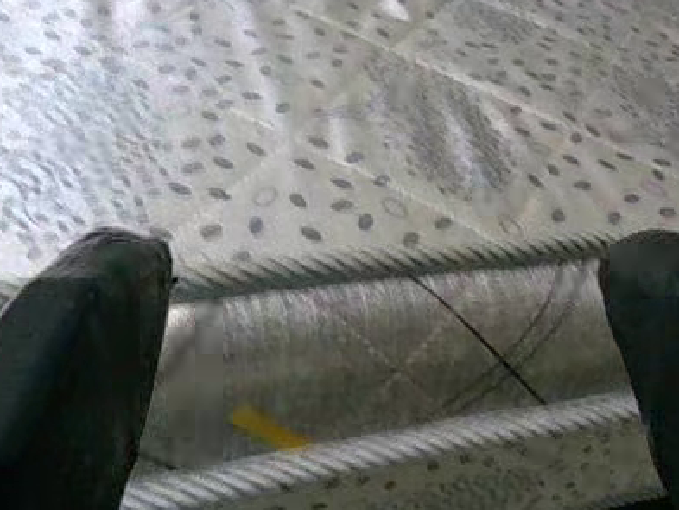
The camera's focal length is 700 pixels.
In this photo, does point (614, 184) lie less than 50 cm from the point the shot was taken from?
yes

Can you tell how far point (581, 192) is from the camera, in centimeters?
~30.6 cm

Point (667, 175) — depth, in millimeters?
~329 mm

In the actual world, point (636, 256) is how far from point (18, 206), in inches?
~8.1 in

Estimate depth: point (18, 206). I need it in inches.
~9.3 in

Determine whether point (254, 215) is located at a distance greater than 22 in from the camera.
no

